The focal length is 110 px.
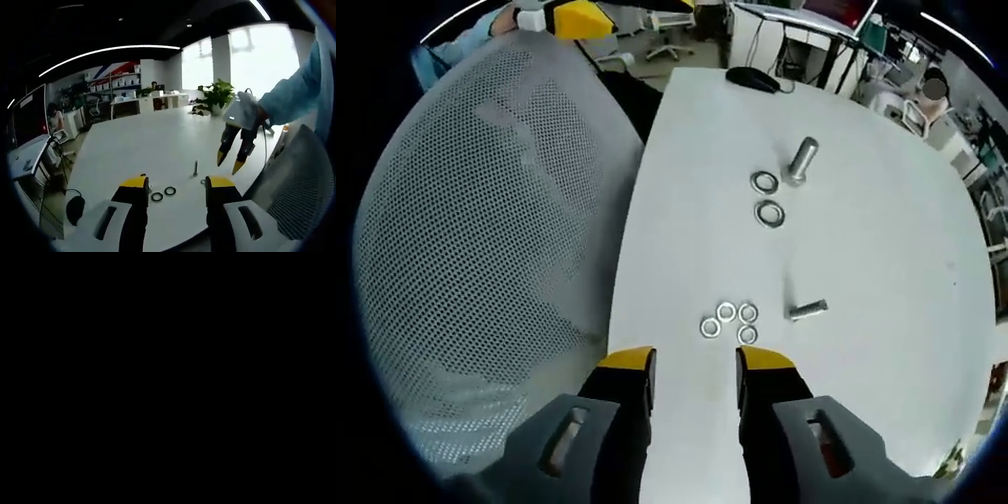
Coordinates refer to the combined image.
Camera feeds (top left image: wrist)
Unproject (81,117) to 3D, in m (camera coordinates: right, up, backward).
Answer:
(-3.228, 0.371, -2.777)

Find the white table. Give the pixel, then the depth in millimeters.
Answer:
(147, 142), 594 millimeters

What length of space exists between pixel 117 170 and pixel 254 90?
2.819m

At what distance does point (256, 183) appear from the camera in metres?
0.269

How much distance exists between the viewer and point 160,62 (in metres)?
5.423

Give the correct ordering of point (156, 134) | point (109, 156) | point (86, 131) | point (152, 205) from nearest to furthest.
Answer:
point (152, 205) < point (109, 156) < point (156, 134) < point (86, 131)

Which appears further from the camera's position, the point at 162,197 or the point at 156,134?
the point at 156,134

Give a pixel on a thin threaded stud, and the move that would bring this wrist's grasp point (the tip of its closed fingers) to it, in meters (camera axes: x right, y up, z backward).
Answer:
(195,168), offset (0.070, -0.083, -0.223)

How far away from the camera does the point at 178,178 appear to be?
347mm

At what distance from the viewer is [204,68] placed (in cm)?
334.7

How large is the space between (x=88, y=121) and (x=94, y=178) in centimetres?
463.4

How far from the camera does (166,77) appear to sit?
19.062 feet

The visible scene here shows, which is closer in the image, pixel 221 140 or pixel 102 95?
pixel 221 140

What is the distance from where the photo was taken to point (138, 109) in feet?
10.349

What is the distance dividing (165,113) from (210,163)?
0.835 m

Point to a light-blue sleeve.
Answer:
[294,97]

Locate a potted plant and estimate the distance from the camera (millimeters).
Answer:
[215, 97], 956 millimeters

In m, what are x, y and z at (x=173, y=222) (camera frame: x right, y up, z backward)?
(-0.004, -0.230, -0.198)

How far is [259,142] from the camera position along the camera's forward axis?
512mm

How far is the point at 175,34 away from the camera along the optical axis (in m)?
2.922

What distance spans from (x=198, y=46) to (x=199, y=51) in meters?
0.248
